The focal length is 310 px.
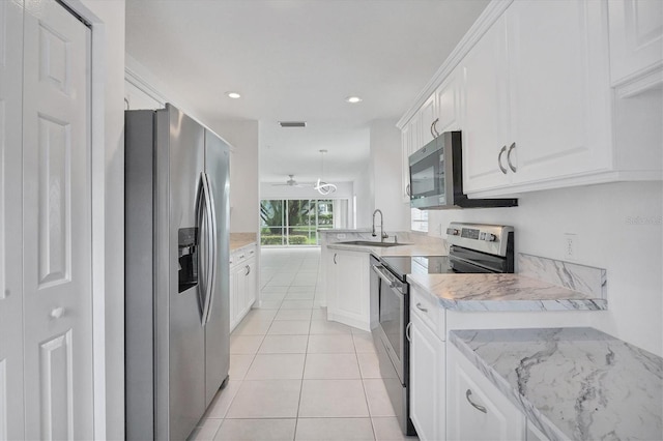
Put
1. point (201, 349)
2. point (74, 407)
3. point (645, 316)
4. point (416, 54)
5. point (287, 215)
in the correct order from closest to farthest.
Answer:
point (645, 316), point (74, 407), point (201, 349), point (416, 54), point (287, 215)

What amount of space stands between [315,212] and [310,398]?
10771 mm

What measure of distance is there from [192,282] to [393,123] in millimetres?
3547

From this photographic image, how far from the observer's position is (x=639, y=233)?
3.52ft

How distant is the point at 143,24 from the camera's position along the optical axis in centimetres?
215

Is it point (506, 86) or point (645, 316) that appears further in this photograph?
point (506, 86)

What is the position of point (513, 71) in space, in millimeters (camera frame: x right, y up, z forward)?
(774, 633, 1340)

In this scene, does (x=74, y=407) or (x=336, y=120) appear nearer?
(x=74, y=407)

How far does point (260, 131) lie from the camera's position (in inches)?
195

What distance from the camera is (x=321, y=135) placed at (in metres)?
5.21

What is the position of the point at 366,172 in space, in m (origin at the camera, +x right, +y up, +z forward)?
(1.02, 1.42, 9.30)

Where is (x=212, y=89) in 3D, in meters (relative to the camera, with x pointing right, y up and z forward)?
(-1.23, 1.36, 3.26)

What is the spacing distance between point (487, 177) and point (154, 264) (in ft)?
5.62

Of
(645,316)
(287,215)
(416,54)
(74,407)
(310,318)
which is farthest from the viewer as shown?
(287,215)

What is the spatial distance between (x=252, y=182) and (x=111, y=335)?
123 inches

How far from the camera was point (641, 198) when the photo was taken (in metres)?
1.06

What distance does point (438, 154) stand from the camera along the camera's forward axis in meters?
2.05

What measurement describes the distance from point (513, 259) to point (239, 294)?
275 cm

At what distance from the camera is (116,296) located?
4.83 ft

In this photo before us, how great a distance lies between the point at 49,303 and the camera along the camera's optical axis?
115 cm

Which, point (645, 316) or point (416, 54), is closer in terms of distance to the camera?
point (645, 316)

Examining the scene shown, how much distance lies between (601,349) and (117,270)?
1950mm

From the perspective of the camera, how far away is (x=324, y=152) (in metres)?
6.63
